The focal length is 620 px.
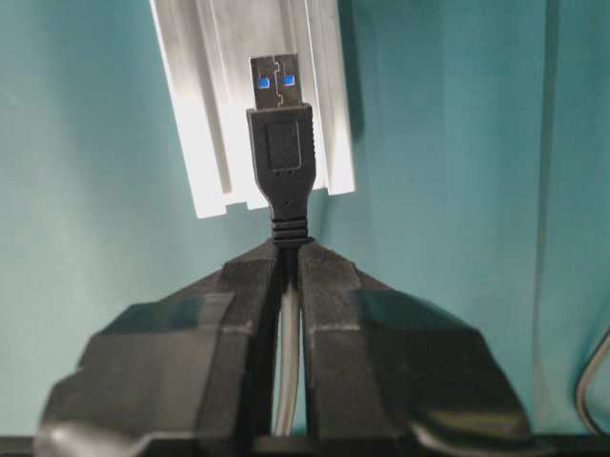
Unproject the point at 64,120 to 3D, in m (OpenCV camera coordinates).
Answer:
(-0.088, -0.043, 0.229)

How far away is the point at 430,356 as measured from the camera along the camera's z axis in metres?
0.081

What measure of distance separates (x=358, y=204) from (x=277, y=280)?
0.140 metres

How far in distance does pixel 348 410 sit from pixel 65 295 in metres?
0.214

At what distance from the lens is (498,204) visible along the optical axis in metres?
0.267

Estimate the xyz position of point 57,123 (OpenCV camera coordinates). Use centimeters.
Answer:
(-9.0, -4.2, 23.0)

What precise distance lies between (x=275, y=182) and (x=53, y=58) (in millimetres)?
129

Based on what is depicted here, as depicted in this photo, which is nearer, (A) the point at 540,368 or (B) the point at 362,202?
(B) the point at 362,202

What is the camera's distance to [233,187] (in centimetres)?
21.3

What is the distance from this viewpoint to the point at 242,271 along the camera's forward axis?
0.121 meters

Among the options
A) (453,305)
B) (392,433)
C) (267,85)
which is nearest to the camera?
(392,433)

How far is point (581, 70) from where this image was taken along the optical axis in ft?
0.815

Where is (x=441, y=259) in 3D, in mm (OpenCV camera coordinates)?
(62, 10, 275)

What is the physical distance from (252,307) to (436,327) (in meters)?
0.030

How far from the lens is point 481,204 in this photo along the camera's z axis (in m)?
0.266

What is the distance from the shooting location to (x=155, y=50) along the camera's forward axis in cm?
22.4

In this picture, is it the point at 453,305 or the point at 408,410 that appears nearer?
the point at 408,410

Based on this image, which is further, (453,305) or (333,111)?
(453,305)

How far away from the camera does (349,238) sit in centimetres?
26.4

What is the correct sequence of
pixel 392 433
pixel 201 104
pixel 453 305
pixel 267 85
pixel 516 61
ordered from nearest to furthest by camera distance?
pixel 392 433, pixel 267 85, pixel 201 104, pixel 516 61, pixel 453 305

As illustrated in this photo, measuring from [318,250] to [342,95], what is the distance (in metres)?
0.086

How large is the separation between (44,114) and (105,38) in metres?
0.036

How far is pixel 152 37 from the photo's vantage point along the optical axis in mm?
222
